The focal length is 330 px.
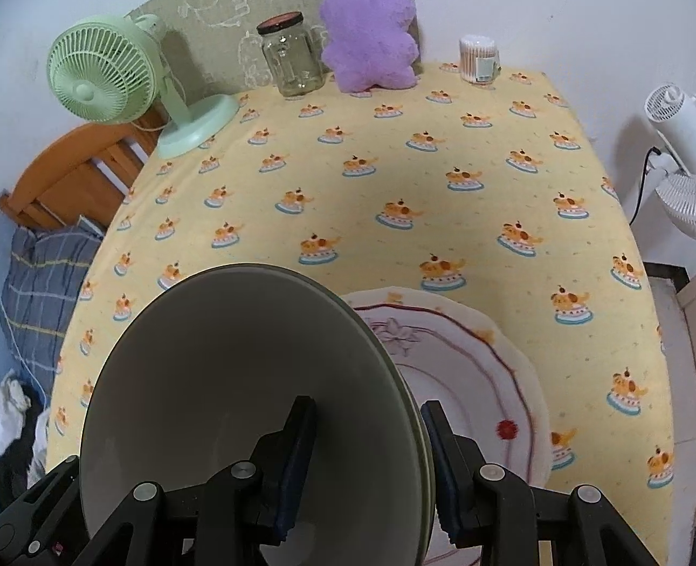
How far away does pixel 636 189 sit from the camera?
43.4 cm

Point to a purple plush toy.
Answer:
(370, 30)

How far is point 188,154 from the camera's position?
477 millimetres

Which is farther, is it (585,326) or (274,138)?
(274,138)

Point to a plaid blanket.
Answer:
(41, 284)

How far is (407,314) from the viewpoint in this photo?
0.205 meters

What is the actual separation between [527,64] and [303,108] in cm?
39.4

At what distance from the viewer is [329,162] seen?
37.2 cm

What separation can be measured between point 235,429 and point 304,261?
0.203 meters

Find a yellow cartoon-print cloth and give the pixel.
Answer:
[370, 181]

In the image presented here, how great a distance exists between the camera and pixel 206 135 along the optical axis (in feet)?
1.583

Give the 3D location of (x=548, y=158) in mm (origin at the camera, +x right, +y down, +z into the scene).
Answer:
(225, -151, 314)

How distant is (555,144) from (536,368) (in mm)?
283

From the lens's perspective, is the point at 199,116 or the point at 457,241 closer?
the point at 457,241

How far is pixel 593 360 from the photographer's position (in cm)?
20.5

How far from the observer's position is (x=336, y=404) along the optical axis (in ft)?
0.321

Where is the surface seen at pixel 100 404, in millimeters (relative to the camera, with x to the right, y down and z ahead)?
(-98, 43, 97)

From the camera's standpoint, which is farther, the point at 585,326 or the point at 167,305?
the point at 585,326

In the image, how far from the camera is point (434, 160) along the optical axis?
1.115 feet

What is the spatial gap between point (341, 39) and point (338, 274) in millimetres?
361
